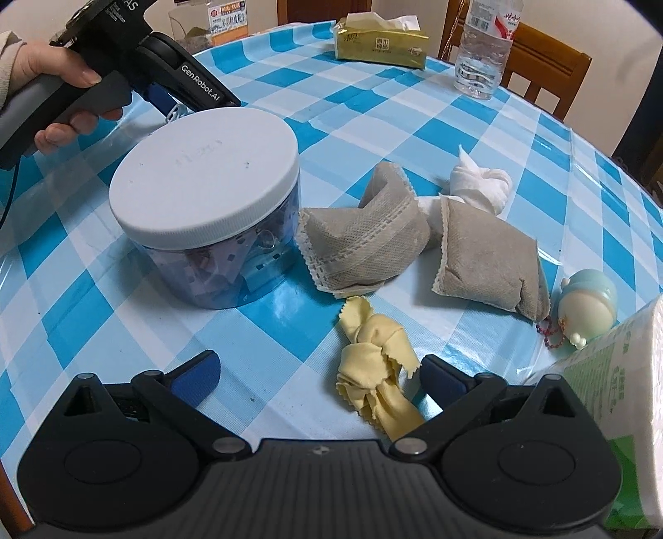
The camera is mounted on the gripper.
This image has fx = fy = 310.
Operator: Report the depth value at the knotted white cloth at [480, 183]. Report lengths in m. Roughly is fine.
Robot: 0.18
Operator: quick q: the knotted yellow cloth at [377, 365] under 0.08m from the cam?
Robot: Nope.
Operator: Compared with point [318, 317], is the white lid at [207, 166] closer to the camera?
Robot: Yep.
Operator: camera to point [257, 116] distance pls
Report lengths in m. Roughly is fine.
Robot: 0.14
Operator: Is the camera more than 0.1m away from point [353, 139]?
Robot: Yep.
